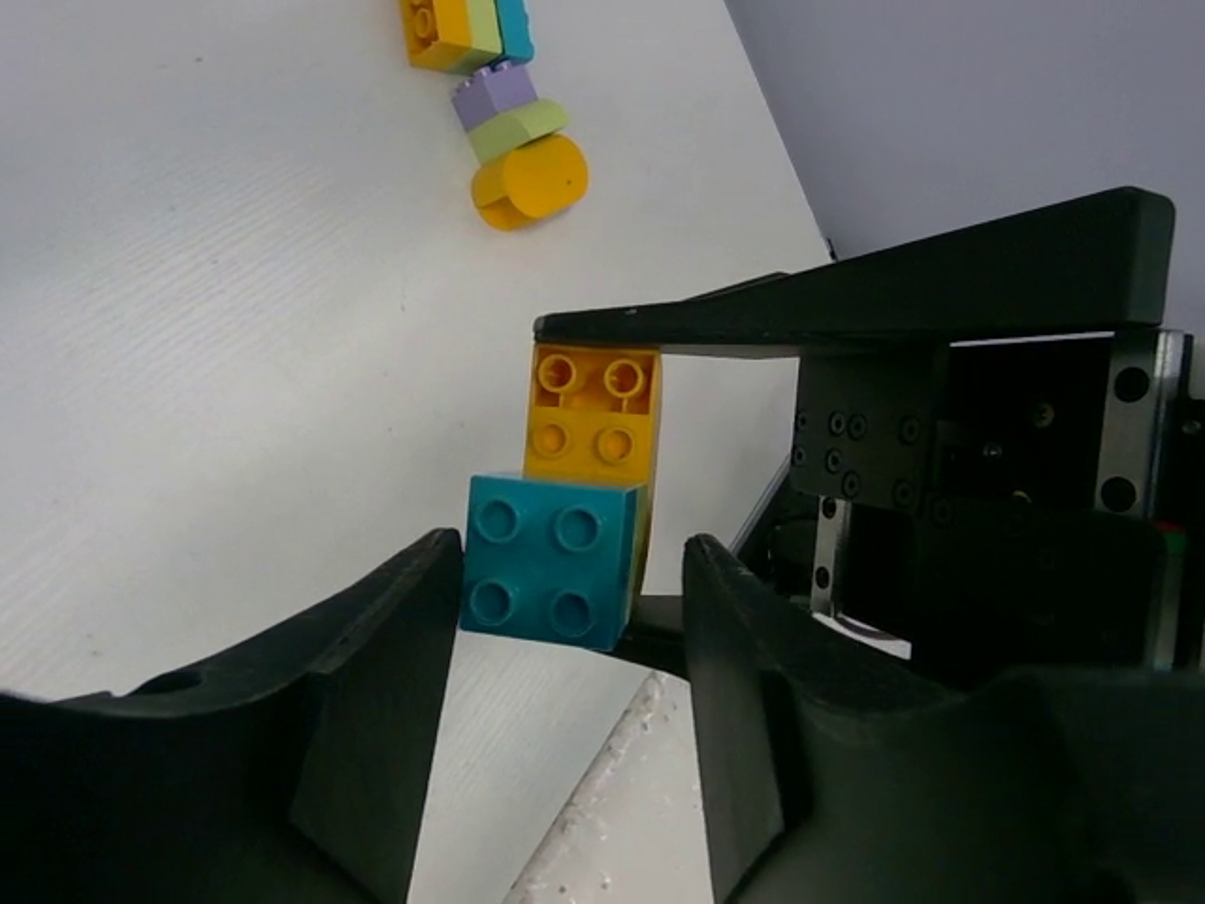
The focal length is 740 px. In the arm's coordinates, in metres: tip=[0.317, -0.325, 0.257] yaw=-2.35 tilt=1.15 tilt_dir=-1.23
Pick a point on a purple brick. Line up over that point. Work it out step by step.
Purple brick: at (499, 85)
Where the gripper would land: (567, 547)
Error right in the image ≈ 0.116 m (measured in the arm's xy plane; from this camera angle, the point appears left of the landing spot)
Error up in the image ≈ 0.234 m
Image right, in the arm's axes = (cos(yaw), sin(yaw)) = (cos(-2.35), sin(-2.35)) = (-0.703, -0.711)
Image up, in the arm's axes = (-sin(yaw), cos(yaw)) = (0.711, -0.703)
Move = error right × image right + error up × image up = 0.116 × (-0.703, -0.711) + 0.234 × (0.711, -0.703) = (0.085, -0.247) m
Goal = tip + move = (0.317, -0.325) + (0.085, -0.247) = (0.402, -0.572) m
Length of the move = √(0.085² + (-0.247)²) = 0.261 m
Lined up to begin with (within 0.02 m)? 0.261 ≥ 0.02, so no
